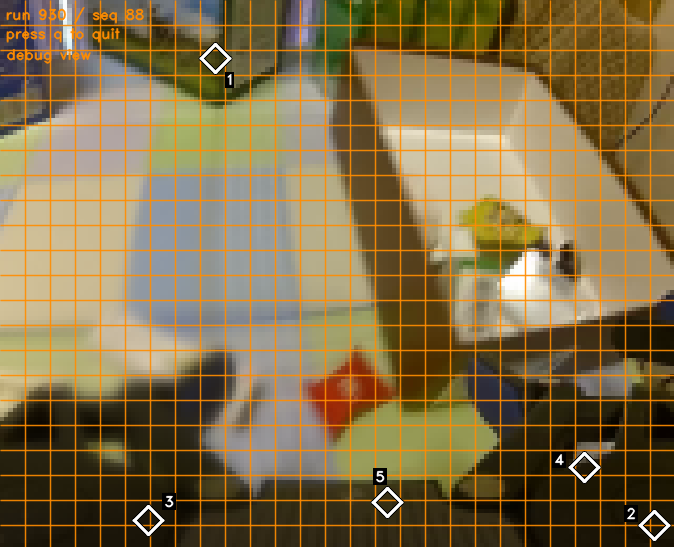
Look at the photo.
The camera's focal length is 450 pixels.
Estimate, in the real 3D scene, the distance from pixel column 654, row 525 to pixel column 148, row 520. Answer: ~7.0 cm
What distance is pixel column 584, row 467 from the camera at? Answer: ~6.0 cm
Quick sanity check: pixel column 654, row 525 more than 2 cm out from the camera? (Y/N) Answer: Y
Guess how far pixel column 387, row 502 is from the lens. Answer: ~6.0 cm
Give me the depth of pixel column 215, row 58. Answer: ~44.6 cm
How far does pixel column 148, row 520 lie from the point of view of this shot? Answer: ~5.3 cm
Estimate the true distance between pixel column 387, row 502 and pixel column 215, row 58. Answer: ~49.1 cm
